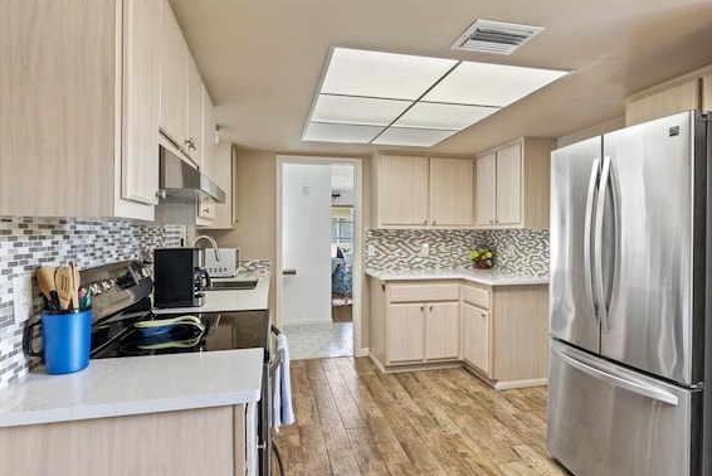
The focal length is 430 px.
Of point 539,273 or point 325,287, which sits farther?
point 325,287

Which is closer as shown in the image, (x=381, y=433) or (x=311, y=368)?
(x=381, y=433)

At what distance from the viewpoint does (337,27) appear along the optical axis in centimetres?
166

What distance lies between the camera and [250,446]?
1220 millimetres

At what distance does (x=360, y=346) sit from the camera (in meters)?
4.47

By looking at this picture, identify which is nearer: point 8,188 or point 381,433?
point 8,188

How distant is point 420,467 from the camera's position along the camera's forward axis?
2317mm

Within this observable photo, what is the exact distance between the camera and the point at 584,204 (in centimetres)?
204

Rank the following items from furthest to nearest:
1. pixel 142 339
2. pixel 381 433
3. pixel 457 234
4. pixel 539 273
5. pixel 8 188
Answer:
pixel 457 234, pixel 539 273, pixel 381 433, pixel 142 339, pixel 8 188

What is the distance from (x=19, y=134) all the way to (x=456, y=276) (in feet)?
11.2

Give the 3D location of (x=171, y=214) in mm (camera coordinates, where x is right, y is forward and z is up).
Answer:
(-1007, 2407, 127)

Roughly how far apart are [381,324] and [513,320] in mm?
1177

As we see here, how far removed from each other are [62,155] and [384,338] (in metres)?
3.20

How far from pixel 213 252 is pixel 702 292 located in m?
3.37

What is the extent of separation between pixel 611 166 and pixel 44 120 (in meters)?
2.05

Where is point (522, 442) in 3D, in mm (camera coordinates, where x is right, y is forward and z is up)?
(1015, 2583, -1243)

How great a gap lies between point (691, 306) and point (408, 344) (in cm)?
255

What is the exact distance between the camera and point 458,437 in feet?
8.70

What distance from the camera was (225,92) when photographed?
246 centimetres

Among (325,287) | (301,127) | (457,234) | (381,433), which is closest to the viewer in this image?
(381,433)

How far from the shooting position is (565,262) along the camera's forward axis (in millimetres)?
2177

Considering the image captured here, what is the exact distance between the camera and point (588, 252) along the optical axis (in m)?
2.00

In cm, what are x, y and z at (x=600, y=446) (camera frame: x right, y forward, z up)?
(114, 197, -97)
